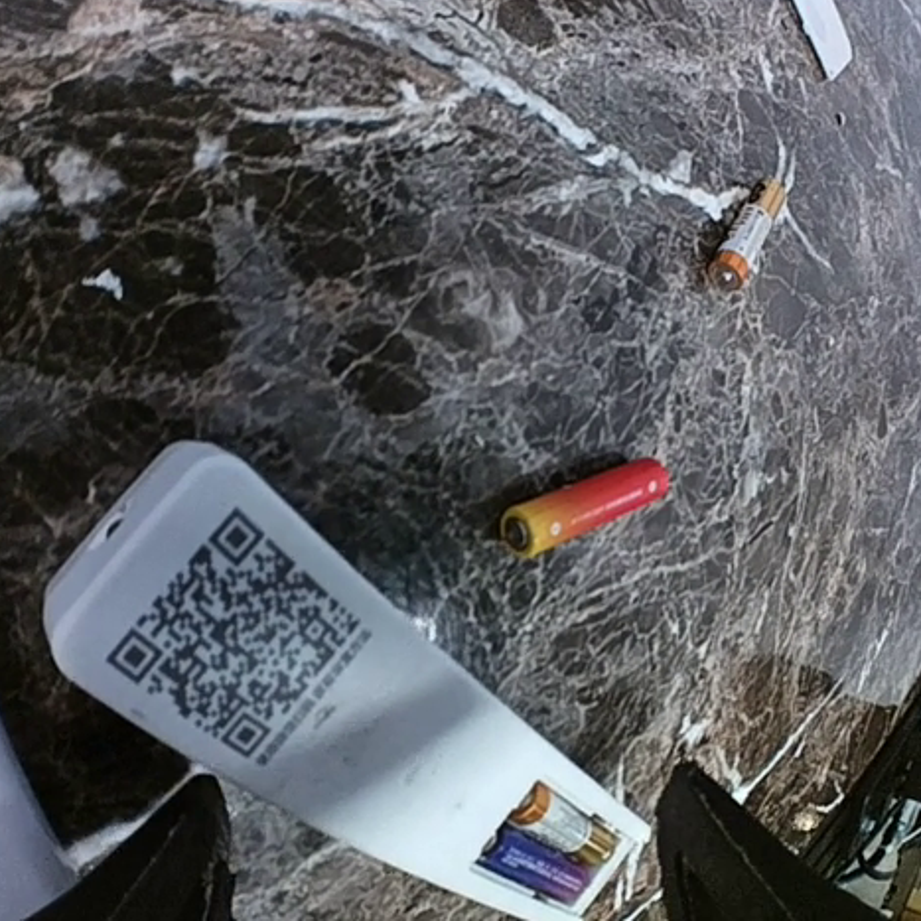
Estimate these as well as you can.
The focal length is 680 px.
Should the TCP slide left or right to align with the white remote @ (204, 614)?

Left.

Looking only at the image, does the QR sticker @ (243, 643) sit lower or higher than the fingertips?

Higher.

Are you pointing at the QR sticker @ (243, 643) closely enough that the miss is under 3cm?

Nope.

